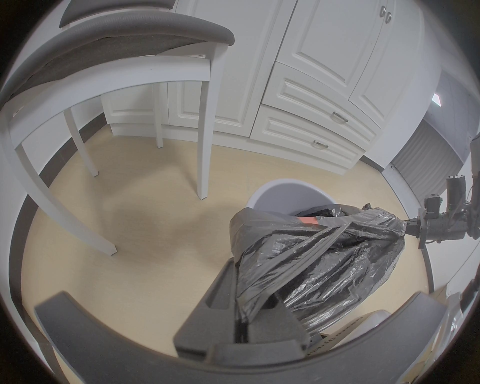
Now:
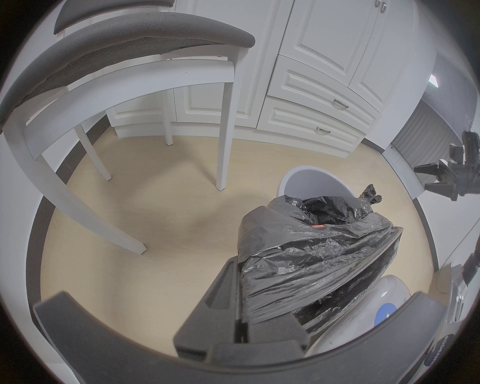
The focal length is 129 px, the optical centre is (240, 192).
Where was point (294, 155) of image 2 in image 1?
[287, 168]
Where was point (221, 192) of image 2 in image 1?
[202, 201]
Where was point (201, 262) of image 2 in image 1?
[169, 273]
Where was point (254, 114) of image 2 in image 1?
[247, 123]
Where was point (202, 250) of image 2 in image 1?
[172, 260]
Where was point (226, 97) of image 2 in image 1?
[203, 97]
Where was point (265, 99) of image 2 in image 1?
[260, 107]
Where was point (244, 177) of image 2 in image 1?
[230, 187]
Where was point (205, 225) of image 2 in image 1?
[179, 235]
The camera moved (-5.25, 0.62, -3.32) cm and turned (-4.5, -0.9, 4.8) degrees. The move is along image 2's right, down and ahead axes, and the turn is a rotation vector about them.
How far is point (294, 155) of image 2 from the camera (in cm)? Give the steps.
Match in image 1: (287, 168)
Lens distortion: small
With the camera's turn undone = (287, 168) rotated by (4.5, 0.9, -4.8) degrees = (288, 153)
Disparity in x = 288 − 294 = -6 px, too small to triangulate
Depth ≈ 70.4 cm
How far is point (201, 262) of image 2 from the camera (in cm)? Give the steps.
Match in image 1: (169, 273)
Lens distortion: too large to triangulate
Depth ≈ 32.7 cm
